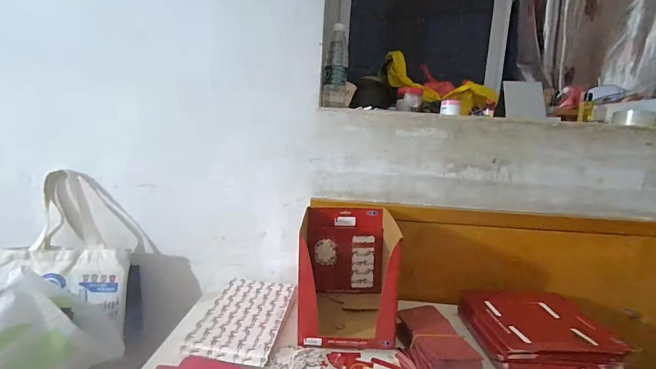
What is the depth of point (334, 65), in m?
0.824
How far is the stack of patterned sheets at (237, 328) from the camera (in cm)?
72.1
